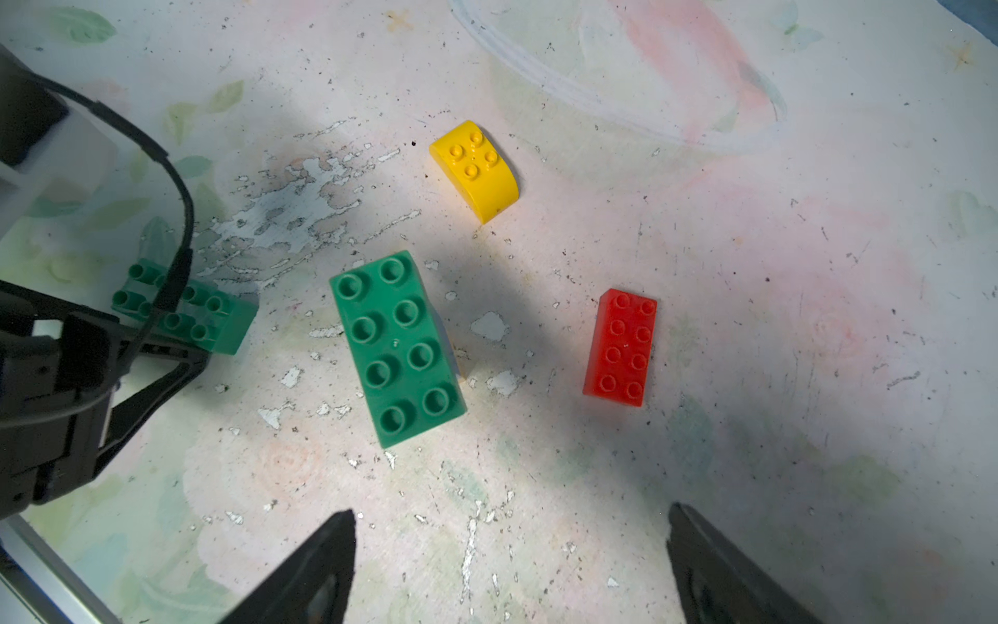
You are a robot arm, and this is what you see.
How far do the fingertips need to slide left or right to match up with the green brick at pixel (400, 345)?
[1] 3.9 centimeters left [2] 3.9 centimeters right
[1]

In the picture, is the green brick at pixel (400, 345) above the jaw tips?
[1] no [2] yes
[2]

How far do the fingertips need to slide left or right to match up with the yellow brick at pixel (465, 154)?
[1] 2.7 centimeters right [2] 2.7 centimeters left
[2]

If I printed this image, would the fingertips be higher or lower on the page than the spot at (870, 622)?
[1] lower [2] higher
[2]

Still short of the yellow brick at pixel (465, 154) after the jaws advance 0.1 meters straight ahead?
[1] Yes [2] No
[1]

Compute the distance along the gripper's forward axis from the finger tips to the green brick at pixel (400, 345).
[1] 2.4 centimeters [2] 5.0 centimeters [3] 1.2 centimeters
[2]

